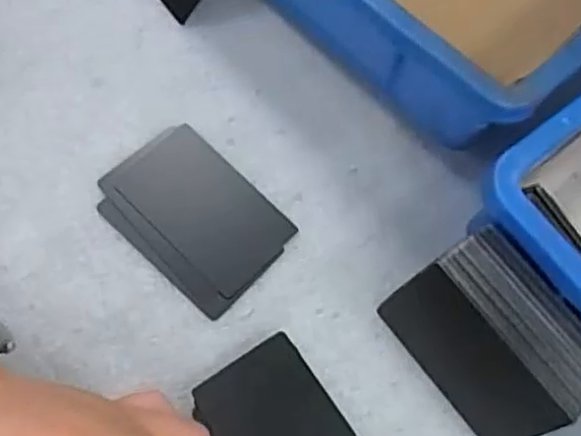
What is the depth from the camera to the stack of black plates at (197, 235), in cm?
35.7
